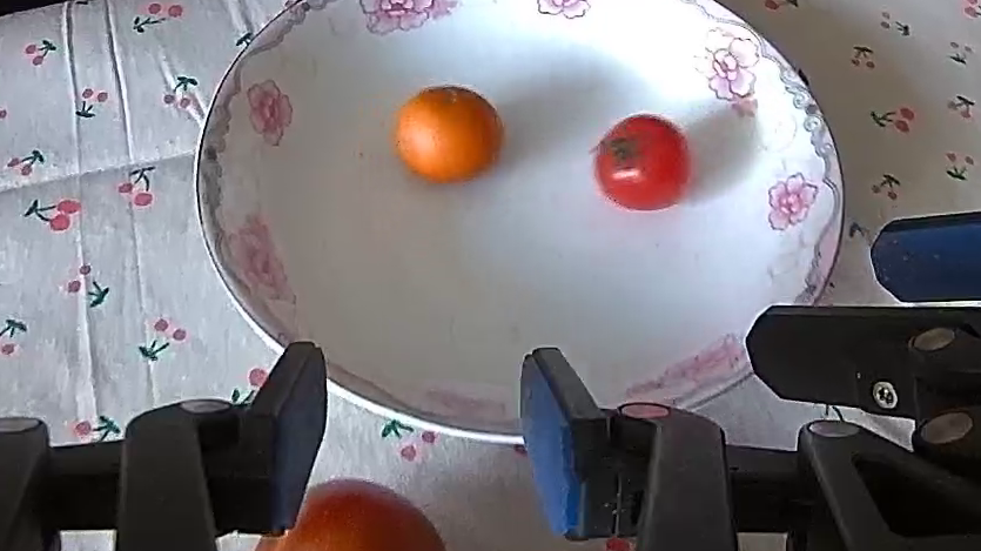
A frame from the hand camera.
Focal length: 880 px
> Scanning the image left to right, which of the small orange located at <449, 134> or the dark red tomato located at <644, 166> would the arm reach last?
the dark red tomato
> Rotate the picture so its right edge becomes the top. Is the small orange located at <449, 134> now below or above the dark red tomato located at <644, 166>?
below
